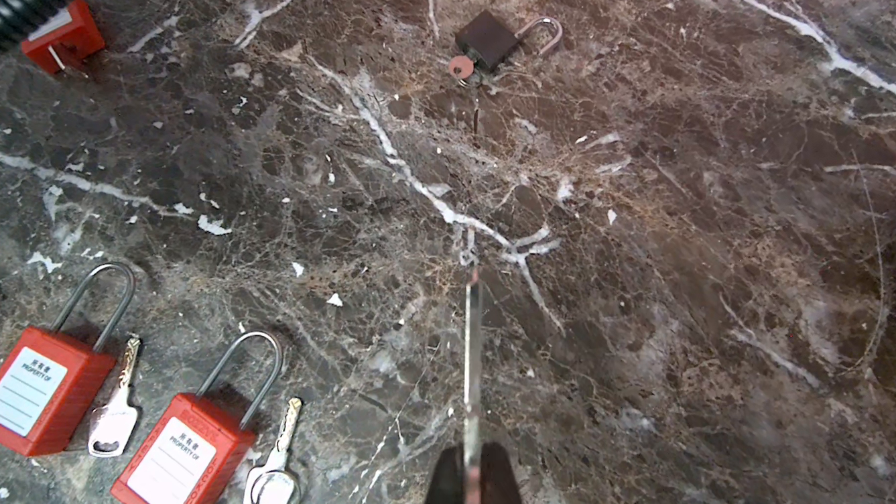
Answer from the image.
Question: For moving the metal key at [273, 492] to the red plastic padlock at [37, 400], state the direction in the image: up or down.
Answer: up

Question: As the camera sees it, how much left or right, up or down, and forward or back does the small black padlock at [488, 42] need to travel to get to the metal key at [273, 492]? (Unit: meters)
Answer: left: 0.107 m, then down: 0.229 m, then back: 0.078 m

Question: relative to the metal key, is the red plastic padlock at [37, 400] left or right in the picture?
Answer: left

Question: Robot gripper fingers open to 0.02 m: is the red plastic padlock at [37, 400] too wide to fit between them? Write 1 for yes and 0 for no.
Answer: 1

